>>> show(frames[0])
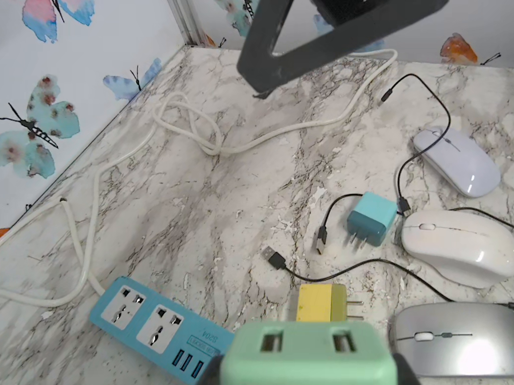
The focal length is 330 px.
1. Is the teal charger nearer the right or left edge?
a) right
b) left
a) right
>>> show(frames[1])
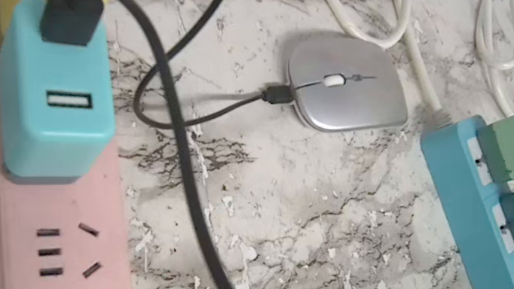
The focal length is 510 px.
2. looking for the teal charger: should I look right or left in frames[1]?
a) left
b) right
a) left
